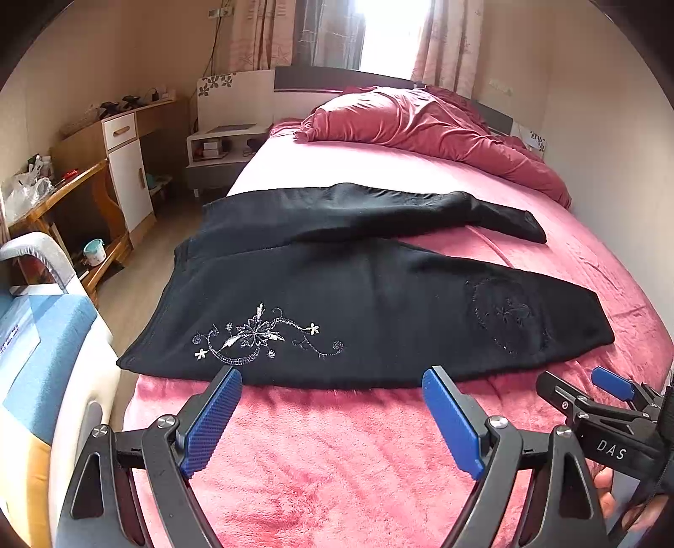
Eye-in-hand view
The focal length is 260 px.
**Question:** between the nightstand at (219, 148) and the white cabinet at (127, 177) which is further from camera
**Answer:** The nightstand.

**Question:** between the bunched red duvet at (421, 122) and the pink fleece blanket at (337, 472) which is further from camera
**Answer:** The bunched red duvet.

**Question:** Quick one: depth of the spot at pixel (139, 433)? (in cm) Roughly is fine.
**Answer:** 6 centimetres.

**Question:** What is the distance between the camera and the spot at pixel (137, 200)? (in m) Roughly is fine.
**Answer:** 1.04 metres.

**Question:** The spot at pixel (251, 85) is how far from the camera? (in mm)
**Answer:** 1215 millimetres.

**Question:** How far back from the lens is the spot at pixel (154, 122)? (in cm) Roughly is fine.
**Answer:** 112 centimetres.

